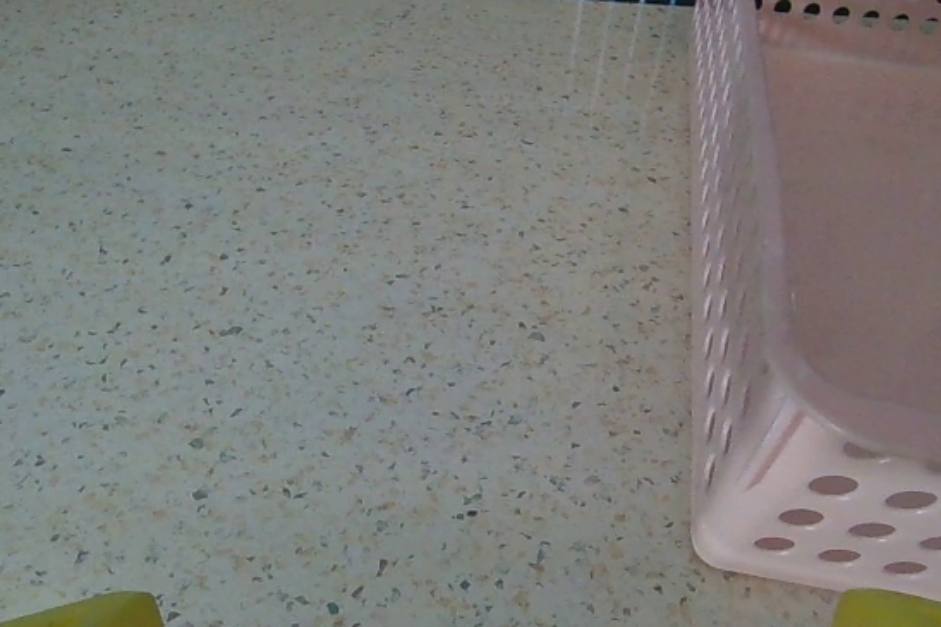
Query: What's the fingertip-to-target distance if the target is the pink basket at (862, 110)?
1) 33.7 cm 2) 10.3 cm 3) 18.6 cm 4) 5.7 cm
Result: 1)
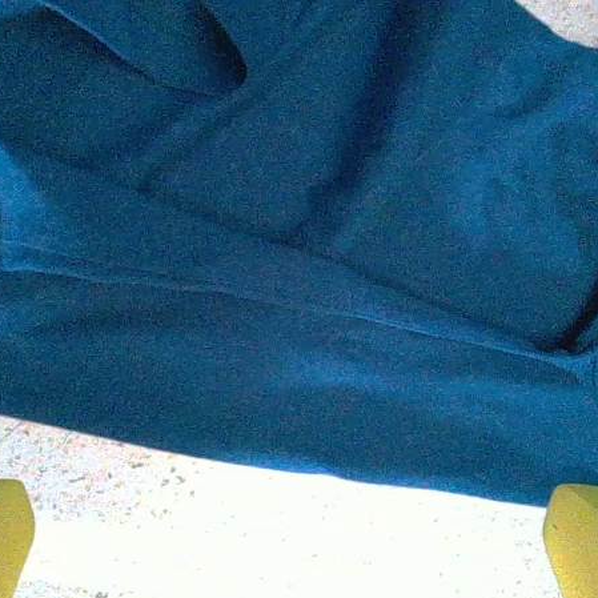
Query: What's the fingertip-to-target distance if the target is the navy cloth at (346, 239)?
1) 17.9 cm 2) 9.4 cm
Result: 1)
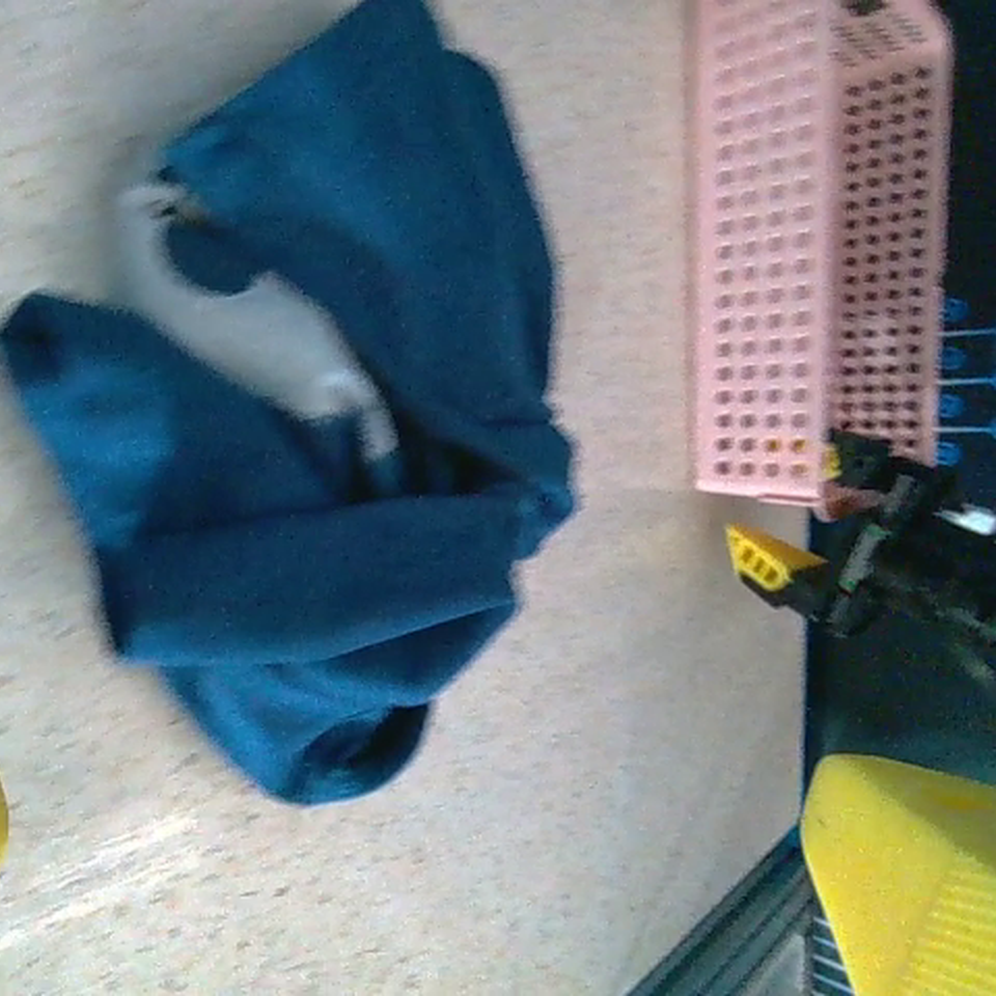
Query: What's the fingertip-to-target distance if the target is the navy cloth at (310, 590)?
1) 13.4 cm 2) 9.5 cm
Result: 1)
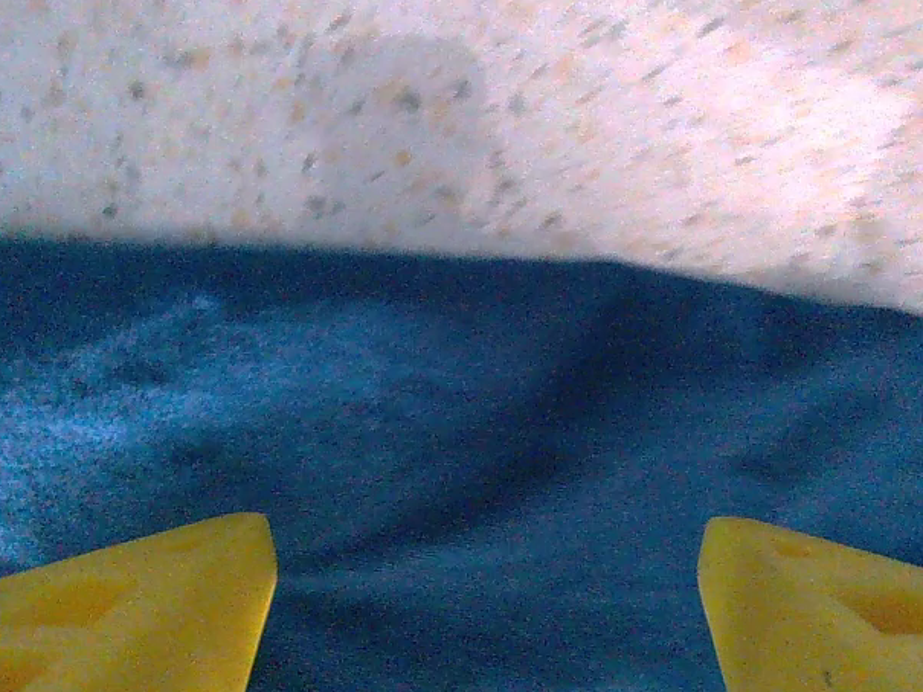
Query: What's the fingertip-to-target distance if the target is the navy cloth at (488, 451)?
1) 2.1 cm 2) 0.5 cm 3) 1.1 cm
Result: 1)
